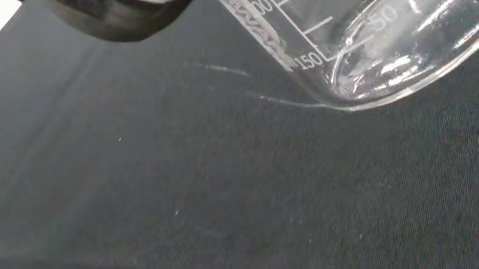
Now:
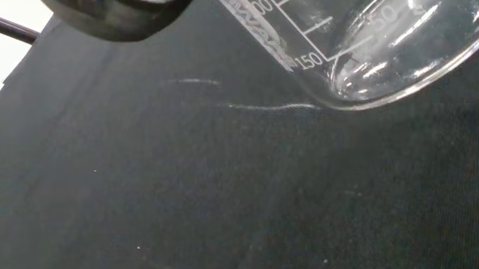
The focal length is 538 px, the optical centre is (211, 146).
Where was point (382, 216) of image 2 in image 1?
[409, 205]
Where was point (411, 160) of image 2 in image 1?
[432, 162]
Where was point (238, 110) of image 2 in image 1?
[268, 101]
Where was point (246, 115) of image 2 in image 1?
[276, 107]
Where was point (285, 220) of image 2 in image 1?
[322, 201]
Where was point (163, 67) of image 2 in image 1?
[182, 49]
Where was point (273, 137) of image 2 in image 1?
[305, 129]
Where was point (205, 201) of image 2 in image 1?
[242, 178]
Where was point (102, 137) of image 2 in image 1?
[121, 107]
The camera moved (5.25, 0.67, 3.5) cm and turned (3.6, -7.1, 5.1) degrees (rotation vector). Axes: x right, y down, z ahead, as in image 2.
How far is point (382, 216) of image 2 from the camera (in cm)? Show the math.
Same point in image 1: (409, 205)
Lens distortion: small
Without the rotation = (409, 205) rotated by (-3.6, 7.1, -5.1) degrees = (497, 222)
Disparity in x = 497 - 382 = 115 px
Pixels from centre = 497 - 211 = 286 px
Depth = (focal length × move right - pixels from centre × move ahead) / disparity = (538 × 5.25 - 286 × 3.5) / 115 = (2824.5 - 1001) / 115 = 1823.5 / 115 = 15.9 cm
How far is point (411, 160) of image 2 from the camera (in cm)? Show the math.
Same point in image 1: (432, 162)
Lens distortion: small
Without the rotation = (432, 162) rotated by (-3.6, 7.1, -5.1) degrees = (517, 174)
Disparity in x = 517 - 411 = 106 px
Pixels from centre = 517 - 211 = 306 px
Depth = (focal length × move right - pixels from centre × move ahead) / disparity = (538 × 5.25 - 306 × 3.5) / 106 = (2824.5 - 1071) / 106 = 1753.5 / 106 = 16.5 cm
